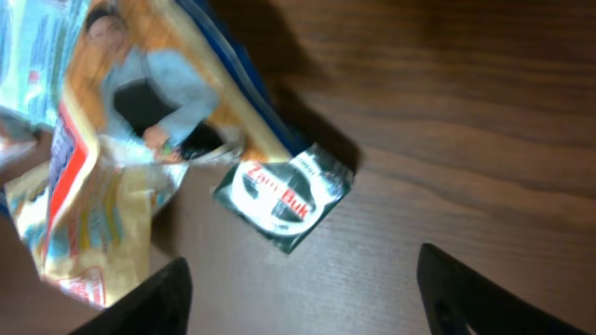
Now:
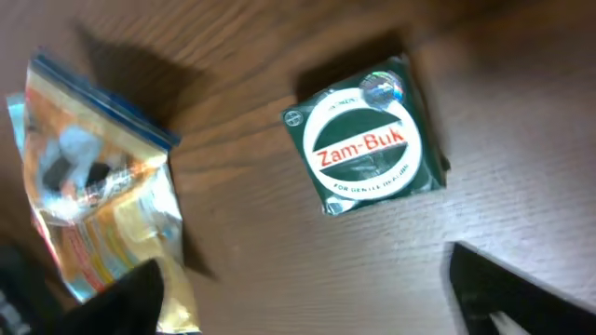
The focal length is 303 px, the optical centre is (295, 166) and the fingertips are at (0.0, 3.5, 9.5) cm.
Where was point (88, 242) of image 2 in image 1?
[95, 187]
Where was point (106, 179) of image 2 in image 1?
[212, 152]
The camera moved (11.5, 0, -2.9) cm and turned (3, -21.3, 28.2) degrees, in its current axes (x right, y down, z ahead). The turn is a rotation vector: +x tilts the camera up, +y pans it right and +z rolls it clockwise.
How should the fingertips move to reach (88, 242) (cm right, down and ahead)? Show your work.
Match in image 1: (95, 187)
Lens distortion: small
Corrected for the turn = (95, 187) rotated by (-3, 21.3, -28.2) degrees = (256, 254)
Parallax in x = 256 - 88 = 168 px
Pixels from centre = 256 - 295 = -39 px
Depth = (focal length * move right - pixels from centre * move ahead) / parallax = (303 * 11.5 - (-39) * (-2.9)) / 168 = (3484.5 - 113.1) / 168 = 3371.4 / 168 = 20.1 cm
Right of the camera ~ -13.9 cm
Down from the camera ~ 5.1 cm
Offset = (right, down, depth) - fingertips = (-13.9, 5.1, 20.1) - (0.0, 3.5, 9.5) = (-13.9, 1.6, 10.6) cm
Between the fingers? no
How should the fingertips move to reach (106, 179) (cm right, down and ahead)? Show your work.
Match in image 1: (212, 152)
Lens distortion: small
Corrected for the turn = (212, 152) rotated by (-3, 21.3, -28.2) degrees = (329, 180)
Parallax in x = 329 - 106 = 223 px
Pixels from centre = 329 - 295 = 34 px
Depth = (focal length * move right - pixels from centre * move ahead) / parallax = (303 * 11.5 - 34 * (-2.9)) / 223 = (3484.5 - (-98.6)) / 223 = 3583.1 / 223 = 16.1 cm
Right of the camera = (x - centre x) * depth / focal length = (106 - 295) * 16.1 / 303 = -10.0 cm
Down from the camera = (y - centre y) * depth / focal length = (179 - 166) * 16.1 / 303 = 0.7 cm
Offset = (right, down, depth) - fingertips = (-10.0, 0.7, 16.1) - (0.0, 3.5, 9.5) = (-10.0, -2.8, 6.6) cm
Between the fingers? no
